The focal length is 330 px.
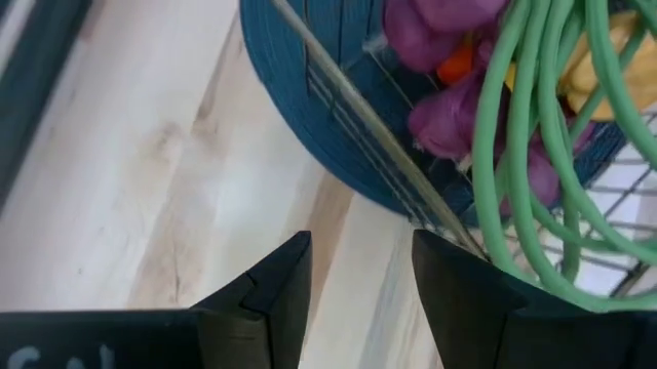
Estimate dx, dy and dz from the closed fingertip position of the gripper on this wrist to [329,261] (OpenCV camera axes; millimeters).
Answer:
(-12, 38, 146)

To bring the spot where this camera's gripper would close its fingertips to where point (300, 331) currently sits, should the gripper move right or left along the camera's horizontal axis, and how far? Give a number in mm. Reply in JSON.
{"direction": "left", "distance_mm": 18}

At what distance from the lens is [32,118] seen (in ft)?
0.729

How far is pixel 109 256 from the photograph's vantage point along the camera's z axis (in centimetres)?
23.0

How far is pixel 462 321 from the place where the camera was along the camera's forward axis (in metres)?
0.074

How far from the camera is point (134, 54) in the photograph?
24.1 cm

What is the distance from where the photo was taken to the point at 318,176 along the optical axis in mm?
258

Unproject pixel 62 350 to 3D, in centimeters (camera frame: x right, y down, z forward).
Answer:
(-3.0, 1.8, 3.7)

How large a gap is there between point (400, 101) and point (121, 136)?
0.696 feet

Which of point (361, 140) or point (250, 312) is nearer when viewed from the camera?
point (250, 312)

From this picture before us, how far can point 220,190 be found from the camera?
24.5 centimetres

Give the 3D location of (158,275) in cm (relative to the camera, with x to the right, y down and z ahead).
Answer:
(-12.3, 6.2, 23.5)

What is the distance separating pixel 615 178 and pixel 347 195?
0.255 metres

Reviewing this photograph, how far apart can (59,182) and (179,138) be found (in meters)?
0.085

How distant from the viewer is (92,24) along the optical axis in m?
0.238

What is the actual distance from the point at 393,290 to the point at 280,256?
20.0 centimetres

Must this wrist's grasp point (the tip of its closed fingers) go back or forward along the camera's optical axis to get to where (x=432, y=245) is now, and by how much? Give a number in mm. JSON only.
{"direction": "back", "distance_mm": 18}

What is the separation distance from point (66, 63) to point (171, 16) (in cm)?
8.0

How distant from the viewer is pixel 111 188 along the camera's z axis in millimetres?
233

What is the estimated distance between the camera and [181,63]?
246 millimetres

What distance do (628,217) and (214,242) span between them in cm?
36.6

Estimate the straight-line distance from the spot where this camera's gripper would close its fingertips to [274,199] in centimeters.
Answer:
15.2

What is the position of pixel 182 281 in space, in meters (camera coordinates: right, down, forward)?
(-0.107, 0.067, 0.237)

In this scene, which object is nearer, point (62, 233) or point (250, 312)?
point (250, 312)

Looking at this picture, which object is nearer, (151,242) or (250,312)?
(250,312)
